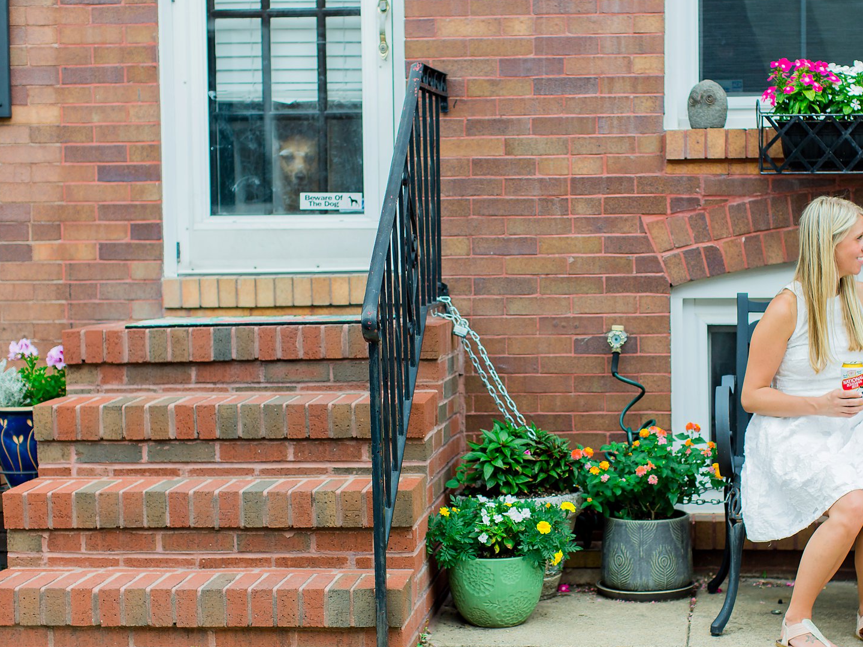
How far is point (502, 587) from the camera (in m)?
3.51
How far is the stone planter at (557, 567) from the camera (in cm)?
388.1
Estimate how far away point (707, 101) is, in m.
4.07
